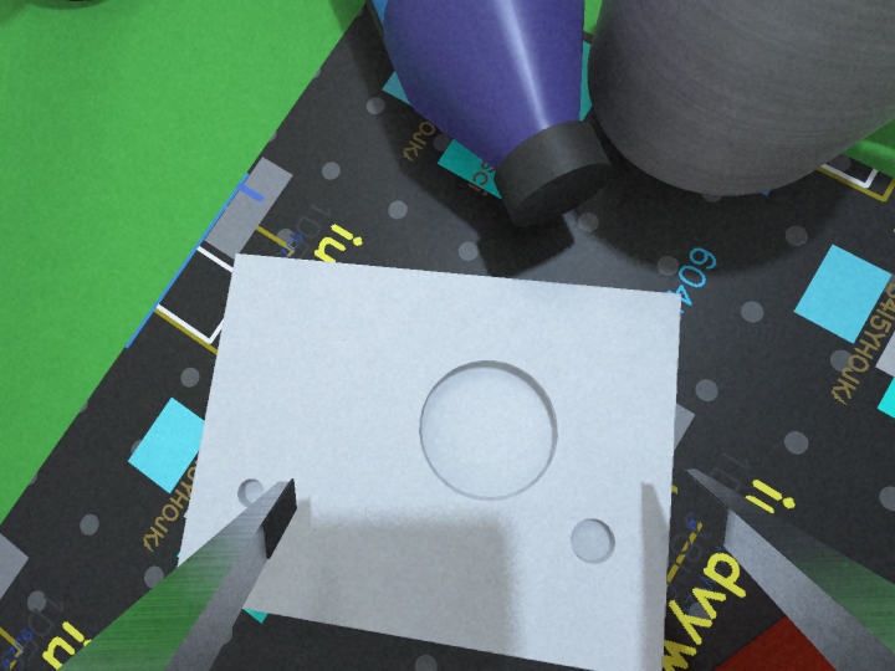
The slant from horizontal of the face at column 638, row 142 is 88°.
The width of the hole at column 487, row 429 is 1.6 in.
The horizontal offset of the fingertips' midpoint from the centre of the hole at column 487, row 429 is 0.5 in.
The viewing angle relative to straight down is 9°.
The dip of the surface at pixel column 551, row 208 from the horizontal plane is 90°.
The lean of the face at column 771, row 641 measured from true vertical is 0°.
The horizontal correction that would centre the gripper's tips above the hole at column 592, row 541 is 1.4 in.
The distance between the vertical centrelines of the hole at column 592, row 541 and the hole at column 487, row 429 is 1.7 in.
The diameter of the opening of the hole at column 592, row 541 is 0.5 in.
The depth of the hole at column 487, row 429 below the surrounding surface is 0.2 in.
